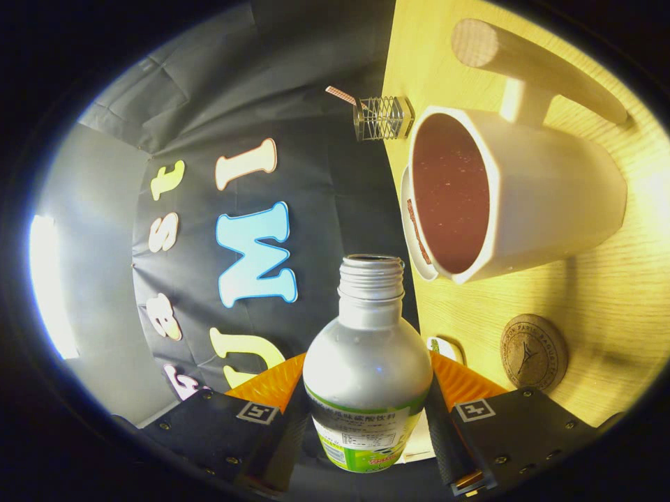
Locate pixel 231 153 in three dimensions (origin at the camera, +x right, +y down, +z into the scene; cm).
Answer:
(-43.3, -44.7, 78.1)

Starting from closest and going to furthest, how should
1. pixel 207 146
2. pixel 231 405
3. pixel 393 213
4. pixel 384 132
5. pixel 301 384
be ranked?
pixel 231 405 → pixel 301 384 → pixel 384 132 → pixel 393 213 → pixel 207 146

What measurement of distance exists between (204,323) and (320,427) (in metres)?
0.797

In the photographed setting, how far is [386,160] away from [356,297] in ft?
2.272

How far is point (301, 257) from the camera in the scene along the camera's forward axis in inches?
26.42

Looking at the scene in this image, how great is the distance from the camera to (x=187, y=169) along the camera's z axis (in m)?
0.825

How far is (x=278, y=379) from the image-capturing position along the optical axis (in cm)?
9.8

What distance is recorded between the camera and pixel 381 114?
14.10 inches

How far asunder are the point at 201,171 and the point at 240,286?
595 mm

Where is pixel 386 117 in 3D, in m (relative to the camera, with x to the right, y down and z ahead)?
(0.084, -0.289, 0.352)

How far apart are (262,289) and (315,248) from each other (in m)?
0.222

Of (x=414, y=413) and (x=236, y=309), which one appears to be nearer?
(x=414, y=413)

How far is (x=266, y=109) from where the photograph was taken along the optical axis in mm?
728

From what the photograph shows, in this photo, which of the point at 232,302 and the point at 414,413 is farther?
the point at 232,302

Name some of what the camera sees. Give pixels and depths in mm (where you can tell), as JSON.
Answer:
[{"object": "white cup", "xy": [522, 194]}, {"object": "thick wooden peg", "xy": [528, 63]}, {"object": "round cork coaster", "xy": [533, 352], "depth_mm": 110}, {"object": "wooden table", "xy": [620, 293]}, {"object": "white saucer", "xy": [408, 227]}, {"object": "small wire holder", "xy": [382, 116]}]

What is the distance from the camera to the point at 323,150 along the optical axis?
0.711 meters

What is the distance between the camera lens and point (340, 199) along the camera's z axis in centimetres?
67.6

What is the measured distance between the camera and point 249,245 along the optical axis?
0.706 metres
